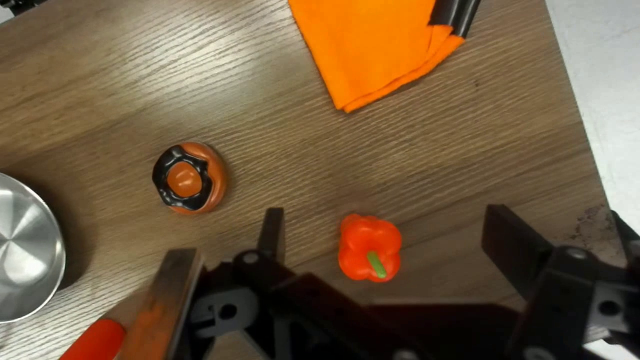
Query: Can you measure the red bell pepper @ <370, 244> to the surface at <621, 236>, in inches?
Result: 9.0
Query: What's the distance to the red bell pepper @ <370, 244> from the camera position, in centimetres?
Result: 27.2
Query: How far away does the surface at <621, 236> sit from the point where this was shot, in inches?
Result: 12.5
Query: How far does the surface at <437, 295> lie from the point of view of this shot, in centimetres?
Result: 33.1
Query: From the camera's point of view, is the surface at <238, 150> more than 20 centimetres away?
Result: yep
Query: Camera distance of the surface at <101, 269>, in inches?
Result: 13.2
